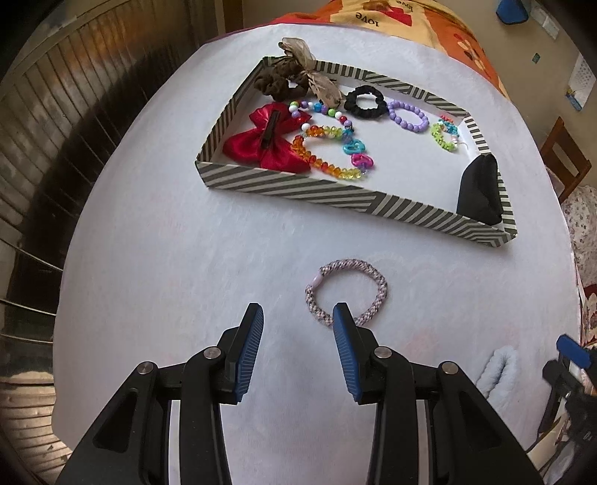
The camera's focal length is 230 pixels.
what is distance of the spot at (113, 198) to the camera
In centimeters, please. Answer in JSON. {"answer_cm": 18.4}
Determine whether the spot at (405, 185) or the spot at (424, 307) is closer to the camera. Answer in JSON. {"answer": "spot at (424, 307)"}
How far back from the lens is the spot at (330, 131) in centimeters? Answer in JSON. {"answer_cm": 21.1}
